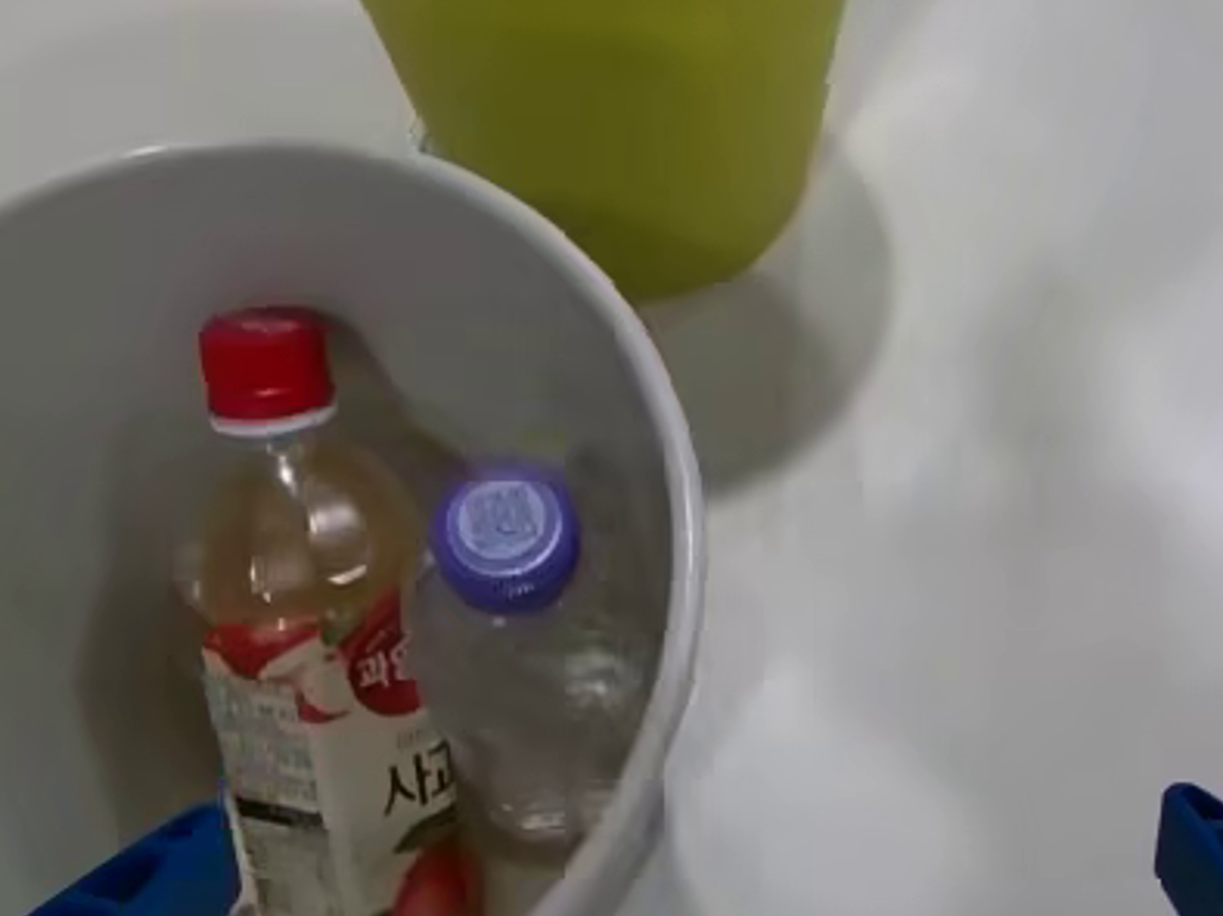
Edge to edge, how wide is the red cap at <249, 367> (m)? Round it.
0.03
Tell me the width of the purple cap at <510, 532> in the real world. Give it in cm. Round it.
3
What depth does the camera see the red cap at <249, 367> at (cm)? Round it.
30
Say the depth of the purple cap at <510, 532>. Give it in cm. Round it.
26
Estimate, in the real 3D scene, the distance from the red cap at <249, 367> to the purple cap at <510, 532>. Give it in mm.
91
